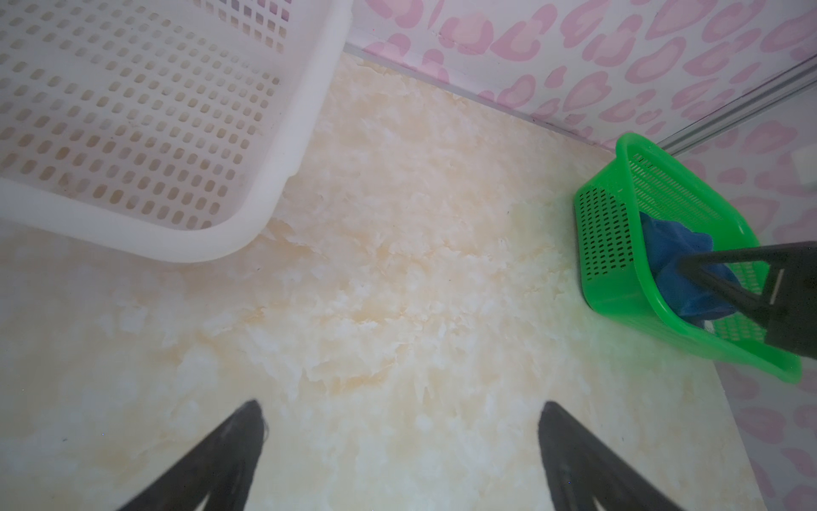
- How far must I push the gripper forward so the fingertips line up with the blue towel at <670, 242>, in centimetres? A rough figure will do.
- approx. 23 cm
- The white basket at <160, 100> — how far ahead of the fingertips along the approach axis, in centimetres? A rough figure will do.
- approx. 20 cm
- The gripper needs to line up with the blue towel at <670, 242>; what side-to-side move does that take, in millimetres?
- 308 mm right
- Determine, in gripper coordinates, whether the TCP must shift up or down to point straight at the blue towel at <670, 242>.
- down
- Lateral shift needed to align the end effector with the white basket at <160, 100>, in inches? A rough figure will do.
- 7 in left
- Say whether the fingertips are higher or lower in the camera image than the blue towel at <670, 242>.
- lower
